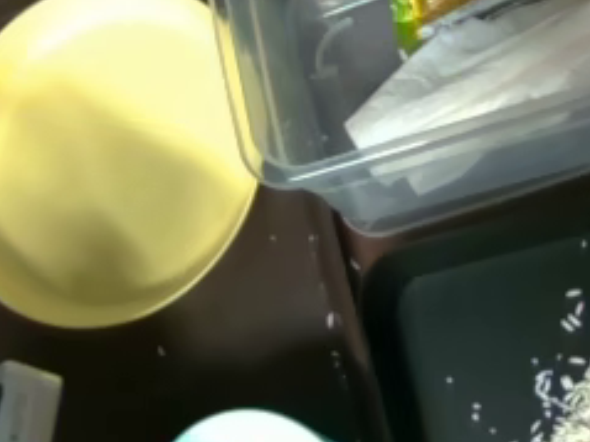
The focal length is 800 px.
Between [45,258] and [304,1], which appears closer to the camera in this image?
[304,1]

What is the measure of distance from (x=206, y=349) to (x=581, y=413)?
180 millimetres

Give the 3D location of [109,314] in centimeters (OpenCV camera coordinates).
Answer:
(-9.3, 4.8, 41.0)

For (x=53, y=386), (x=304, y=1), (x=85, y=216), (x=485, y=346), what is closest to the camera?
(x=53, y=386)

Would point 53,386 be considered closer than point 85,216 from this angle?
Yes

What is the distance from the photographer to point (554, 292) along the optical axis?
0.36 m

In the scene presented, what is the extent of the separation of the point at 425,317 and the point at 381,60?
0.423 feet

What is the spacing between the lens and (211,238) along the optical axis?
409mm

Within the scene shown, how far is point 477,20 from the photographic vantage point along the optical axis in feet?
1.20

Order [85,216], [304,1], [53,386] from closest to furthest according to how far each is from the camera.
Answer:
[53,386], [304,1], [85,216]

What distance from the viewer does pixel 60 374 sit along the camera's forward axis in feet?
1.39

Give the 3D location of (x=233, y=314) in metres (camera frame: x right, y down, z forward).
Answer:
(-0.030, 0.047, 0.400)

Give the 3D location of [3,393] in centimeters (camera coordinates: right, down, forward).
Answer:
(-11.2, 6.7, 31.2)

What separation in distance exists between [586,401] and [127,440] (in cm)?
22.3

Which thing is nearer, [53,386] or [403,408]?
[53,386]

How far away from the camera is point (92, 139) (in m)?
0.44

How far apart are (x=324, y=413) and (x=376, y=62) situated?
0.17 metres

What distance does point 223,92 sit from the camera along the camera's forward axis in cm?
42.1

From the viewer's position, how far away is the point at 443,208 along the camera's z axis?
370 millimetres

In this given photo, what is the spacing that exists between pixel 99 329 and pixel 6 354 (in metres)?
0.06

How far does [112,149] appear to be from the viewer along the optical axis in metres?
0.44

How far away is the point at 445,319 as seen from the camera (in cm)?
37.0

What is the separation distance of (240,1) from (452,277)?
6.19 inches
